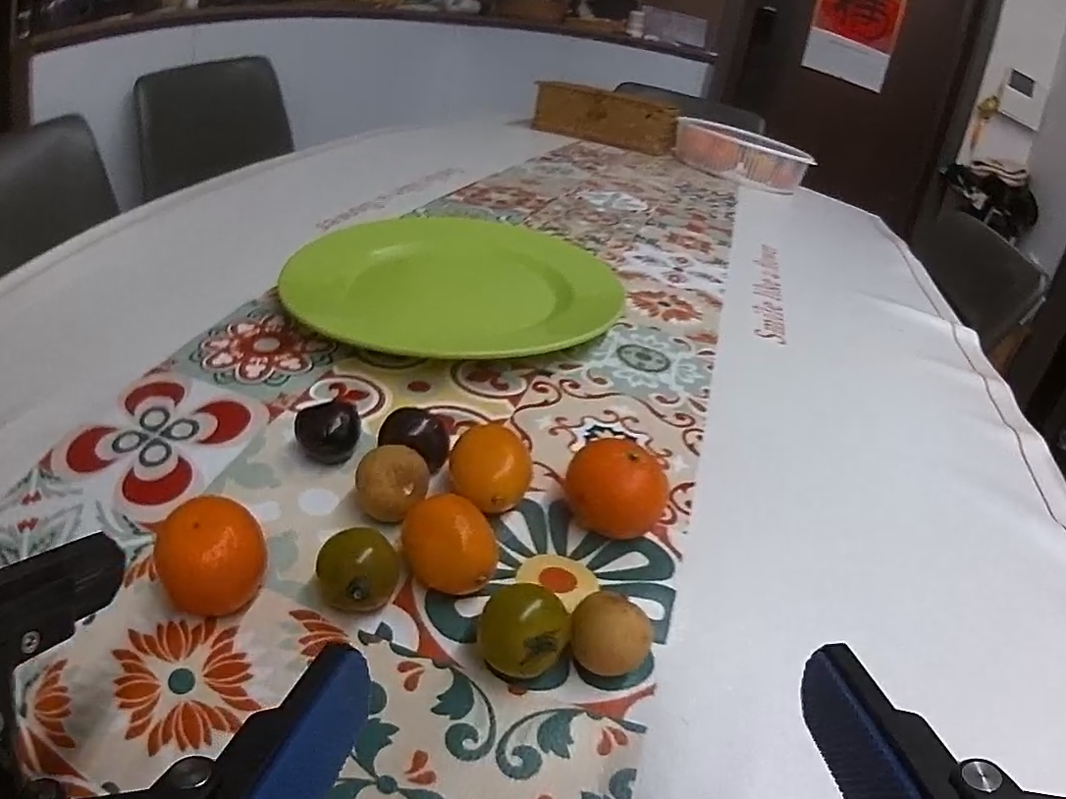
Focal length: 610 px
Measured across, the brown fruit at (612, 632) comes to 25 millimetres.
The distance from the camera to the green persimmon at (524, 630) is 172 millimetres.
Depth comparison of the brown fruit at (612, 632) and the empty green plate at (453, 287): the farther is the empty green plate.
